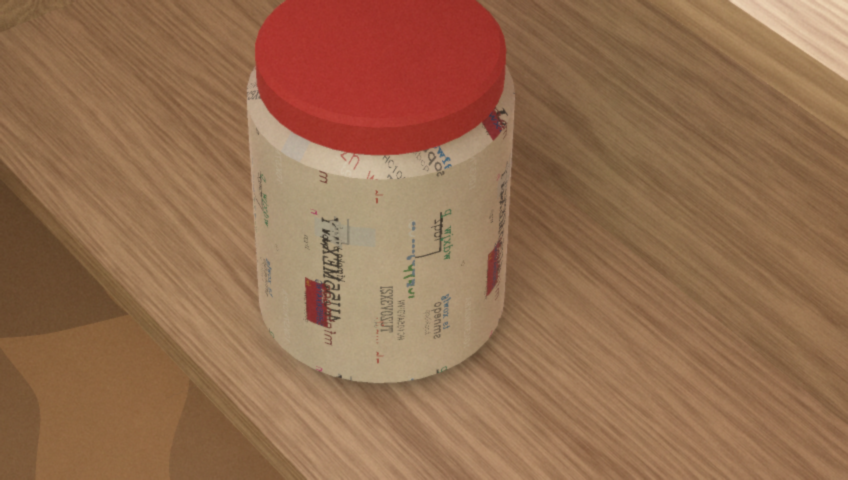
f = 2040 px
[INFO] nearer the camera, the point at (x=836, y=128) or the point at (x=364, y=261): the point at (x=836, y=128)
[INFO] the point at (x=498, y=82) depth (from camera): 64.1 cm
[INFO] closer to viewer the jar at (x=381, y=182) vs the point at (x=52, y=221): the jar at (x=381, y=182)
[INFO] estimated depth of the point at (x=70, y=12): 85.5 cm
